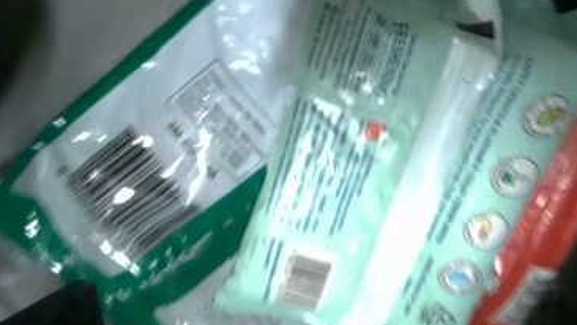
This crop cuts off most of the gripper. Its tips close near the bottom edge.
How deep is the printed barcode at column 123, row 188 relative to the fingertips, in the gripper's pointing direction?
2.8 inches
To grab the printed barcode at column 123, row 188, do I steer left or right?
Left
